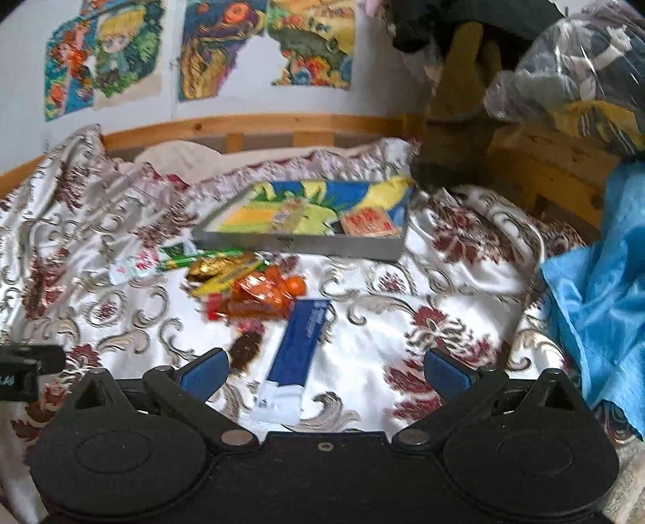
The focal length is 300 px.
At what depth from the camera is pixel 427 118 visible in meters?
0.47

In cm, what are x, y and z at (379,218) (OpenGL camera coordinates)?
(8.5, 9.6, -47.2)

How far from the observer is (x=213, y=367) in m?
0.11

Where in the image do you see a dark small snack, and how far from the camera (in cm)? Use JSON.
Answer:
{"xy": [244, 351], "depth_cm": 30.3}

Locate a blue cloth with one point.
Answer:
(597,282)

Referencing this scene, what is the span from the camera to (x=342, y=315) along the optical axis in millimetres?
348

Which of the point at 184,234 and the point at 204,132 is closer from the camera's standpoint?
the point at 184,234

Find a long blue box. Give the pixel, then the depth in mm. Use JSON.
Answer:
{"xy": [298, 343], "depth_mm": 307}

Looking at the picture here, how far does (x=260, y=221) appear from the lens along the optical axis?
0.56 meters

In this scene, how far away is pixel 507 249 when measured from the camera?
395 mm

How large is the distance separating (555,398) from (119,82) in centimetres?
112.3

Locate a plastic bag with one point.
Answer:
(573, 73)

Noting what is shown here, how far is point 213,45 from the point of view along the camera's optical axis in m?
0.65

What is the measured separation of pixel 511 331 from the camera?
0.30m

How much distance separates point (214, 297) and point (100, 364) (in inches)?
6.37

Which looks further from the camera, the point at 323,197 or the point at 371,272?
the point at 323,197

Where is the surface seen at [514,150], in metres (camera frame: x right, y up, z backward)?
(0.364, 0.248, -0.465)

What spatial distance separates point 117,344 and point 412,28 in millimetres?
694

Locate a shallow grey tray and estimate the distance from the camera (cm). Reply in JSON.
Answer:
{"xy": [298, 243], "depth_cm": 43.4}

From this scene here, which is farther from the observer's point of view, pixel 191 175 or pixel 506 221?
pixel 191 175

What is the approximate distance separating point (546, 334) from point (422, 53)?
0.65 meters

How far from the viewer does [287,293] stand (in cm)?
35.4
